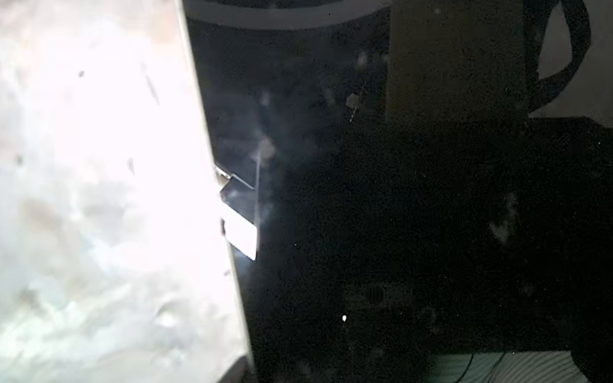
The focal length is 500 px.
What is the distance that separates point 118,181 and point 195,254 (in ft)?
0.060

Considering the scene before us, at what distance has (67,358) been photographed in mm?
124

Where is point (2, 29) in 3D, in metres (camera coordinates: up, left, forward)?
(0.026, 0.048, 0.099)

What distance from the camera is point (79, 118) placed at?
10.2cm

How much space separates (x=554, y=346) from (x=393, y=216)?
36 mm

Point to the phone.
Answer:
(421,43)

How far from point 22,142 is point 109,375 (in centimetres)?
4.6

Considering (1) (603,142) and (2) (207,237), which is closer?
(1) (603,142)

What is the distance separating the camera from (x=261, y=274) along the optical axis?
0.320ft

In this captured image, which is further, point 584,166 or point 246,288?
point 246,288

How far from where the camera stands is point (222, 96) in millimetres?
88

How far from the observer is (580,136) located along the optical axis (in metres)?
0.071

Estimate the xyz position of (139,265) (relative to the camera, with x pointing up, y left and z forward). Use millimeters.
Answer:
(-12, 29, 111)

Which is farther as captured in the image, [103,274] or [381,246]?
[103,274]

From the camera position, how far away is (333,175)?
8.6 centimetres

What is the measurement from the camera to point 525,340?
0.087 meters

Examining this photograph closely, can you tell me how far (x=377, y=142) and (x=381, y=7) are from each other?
0.020 metres

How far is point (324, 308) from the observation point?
95 millimetres
